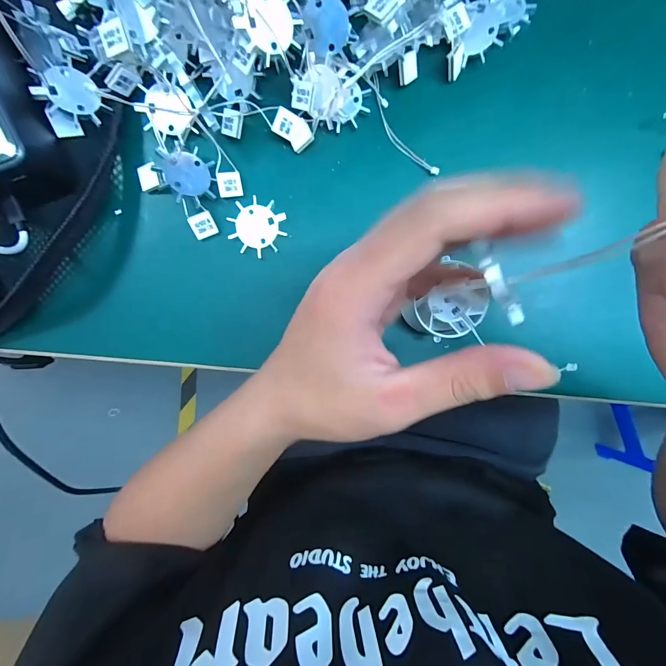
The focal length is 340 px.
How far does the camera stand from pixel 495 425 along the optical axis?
426 millimetres

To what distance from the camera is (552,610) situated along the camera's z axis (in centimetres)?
22.2

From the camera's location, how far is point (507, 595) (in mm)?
234

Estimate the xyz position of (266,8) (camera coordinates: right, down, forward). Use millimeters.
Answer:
(-38, -185, 192)

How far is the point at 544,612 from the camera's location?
0.720ft

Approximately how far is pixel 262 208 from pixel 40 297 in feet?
0.525

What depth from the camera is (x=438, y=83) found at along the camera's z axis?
0.773ft

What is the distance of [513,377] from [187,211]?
0.220m

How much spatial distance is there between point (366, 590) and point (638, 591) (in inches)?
7.08

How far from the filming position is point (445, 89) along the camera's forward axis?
23.7cm

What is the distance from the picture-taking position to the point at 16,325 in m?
0.229

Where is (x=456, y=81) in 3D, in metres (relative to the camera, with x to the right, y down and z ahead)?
(0.086, -0.175, 0.236)

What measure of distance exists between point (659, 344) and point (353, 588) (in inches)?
8.95

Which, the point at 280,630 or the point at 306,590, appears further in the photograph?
the point at 306,590

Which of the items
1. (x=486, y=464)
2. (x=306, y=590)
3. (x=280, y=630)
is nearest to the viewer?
(x=280, y=630)

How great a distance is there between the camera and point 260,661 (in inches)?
6.95

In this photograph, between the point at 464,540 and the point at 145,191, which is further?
the point at 464,540

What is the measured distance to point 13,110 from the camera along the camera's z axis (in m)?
0.199

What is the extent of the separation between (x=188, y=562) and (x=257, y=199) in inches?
10.48

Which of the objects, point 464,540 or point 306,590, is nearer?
point 306,590

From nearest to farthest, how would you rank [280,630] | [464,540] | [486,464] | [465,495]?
[280,630]
[464,540]
[465,495]
[486,464]

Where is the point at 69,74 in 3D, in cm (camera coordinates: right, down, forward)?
(-16.3, -16.0, 20.9)

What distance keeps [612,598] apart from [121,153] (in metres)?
0.445
